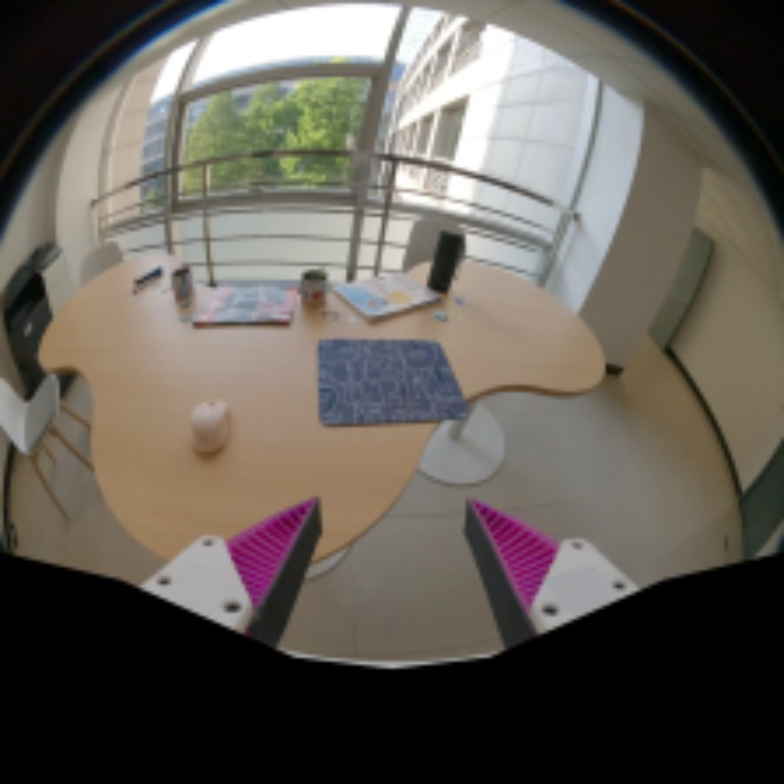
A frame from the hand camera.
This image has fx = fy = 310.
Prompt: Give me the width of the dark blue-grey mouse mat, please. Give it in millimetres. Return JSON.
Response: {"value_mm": 296}

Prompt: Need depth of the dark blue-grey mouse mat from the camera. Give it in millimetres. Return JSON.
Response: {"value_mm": 647}

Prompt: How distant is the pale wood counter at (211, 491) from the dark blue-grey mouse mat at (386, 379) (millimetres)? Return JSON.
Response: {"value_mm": 410}

